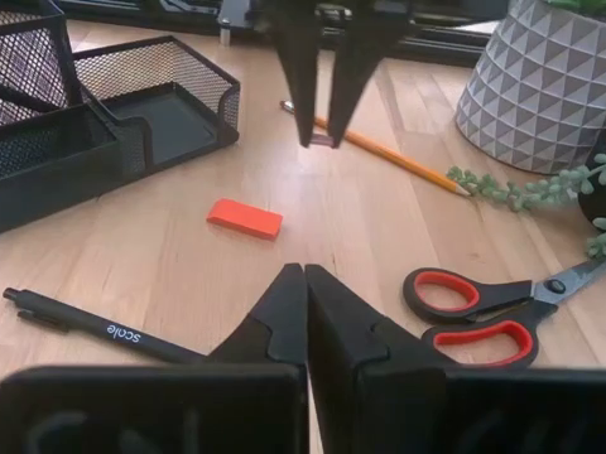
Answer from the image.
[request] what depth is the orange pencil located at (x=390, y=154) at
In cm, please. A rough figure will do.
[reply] 37 centimeters
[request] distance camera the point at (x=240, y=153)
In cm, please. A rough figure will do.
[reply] 34 centimeters
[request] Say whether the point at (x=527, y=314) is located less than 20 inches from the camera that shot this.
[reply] yep
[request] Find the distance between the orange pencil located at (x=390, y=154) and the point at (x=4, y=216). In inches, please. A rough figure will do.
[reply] 12 inches
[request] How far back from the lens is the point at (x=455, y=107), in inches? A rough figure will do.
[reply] 18 inches
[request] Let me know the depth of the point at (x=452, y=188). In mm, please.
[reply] 350 millimeters
